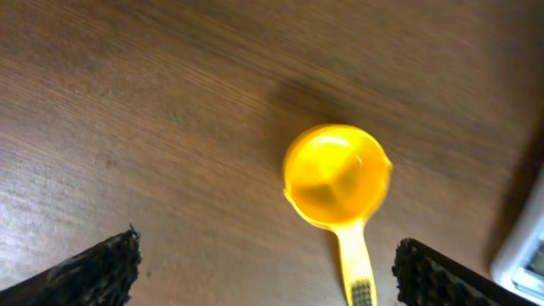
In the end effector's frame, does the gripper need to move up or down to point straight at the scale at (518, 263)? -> It's down in the gripper's frame.
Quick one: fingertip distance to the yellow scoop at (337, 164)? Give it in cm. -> It measures 11.6 cm.
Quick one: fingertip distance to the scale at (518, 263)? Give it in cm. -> It measures 21.6 cm.
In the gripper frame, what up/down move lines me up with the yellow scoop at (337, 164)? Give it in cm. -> You'd move 2.2 cm down.
